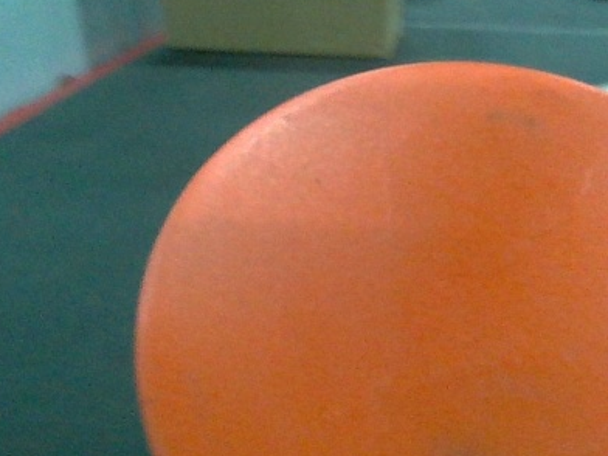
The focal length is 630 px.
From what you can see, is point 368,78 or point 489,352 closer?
point 489,352

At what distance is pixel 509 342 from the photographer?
2.37 inches

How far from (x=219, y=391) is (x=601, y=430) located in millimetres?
36

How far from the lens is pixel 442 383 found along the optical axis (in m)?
0.059

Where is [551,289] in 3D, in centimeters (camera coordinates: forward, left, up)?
(6.3, -2.6, -0.6)

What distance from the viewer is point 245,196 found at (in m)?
0.072

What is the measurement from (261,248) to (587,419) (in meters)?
0.037

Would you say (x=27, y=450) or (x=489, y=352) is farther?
(x=27, y=450)

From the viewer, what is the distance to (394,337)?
62 mm

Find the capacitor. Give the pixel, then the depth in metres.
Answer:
[492, 337], 0.060 metres

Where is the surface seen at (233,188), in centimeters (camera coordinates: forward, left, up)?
(7.3, 0.8, 0.5)

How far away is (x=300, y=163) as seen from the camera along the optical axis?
0.074 metres

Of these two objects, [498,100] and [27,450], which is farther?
[27,450]

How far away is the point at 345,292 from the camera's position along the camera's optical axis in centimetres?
6.5

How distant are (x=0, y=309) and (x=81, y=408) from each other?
151mm

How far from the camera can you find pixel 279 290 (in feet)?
0.215

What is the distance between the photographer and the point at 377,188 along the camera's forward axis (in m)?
0.071
